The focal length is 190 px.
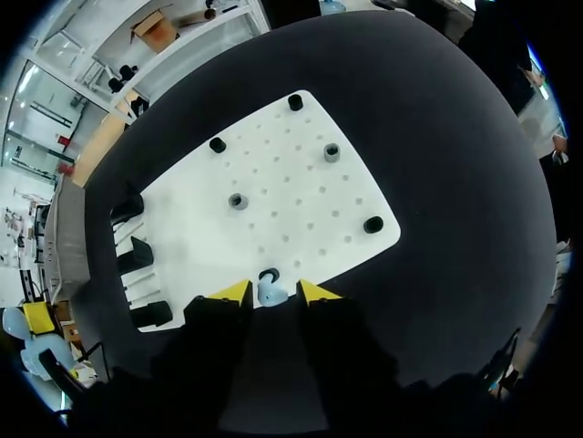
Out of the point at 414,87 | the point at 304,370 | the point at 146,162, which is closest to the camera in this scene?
the point at 304,370

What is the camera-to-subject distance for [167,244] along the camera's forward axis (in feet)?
0.54

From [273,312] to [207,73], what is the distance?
0.31 m

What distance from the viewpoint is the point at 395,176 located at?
5.26 inches

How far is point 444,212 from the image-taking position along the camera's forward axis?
11.8cm

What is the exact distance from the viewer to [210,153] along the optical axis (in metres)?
0.17

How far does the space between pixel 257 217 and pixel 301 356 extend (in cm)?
12.0

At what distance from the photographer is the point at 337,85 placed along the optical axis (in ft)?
0.53

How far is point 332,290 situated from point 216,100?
0.756 feet

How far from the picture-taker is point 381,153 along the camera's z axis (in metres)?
0.14

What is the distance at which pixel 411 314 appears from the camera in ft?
0.36

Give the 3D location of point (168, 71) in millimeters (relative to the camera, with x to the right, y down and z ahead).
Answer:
(-969, -1229, 1125)

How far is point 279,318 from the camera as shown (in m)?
0.13

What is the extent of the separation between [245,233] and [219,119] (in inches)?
5.05

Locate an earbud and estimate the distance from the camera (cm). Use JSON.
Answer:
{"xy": [270, 292], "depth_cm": 10.2}

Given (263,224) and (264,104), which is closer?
(263,224)

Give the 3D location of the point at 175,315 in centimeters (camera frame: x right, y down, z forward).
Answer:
(-10.4, 10.1, 15.0)

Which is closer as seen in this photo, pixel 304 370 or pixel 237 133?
pixel 304 370
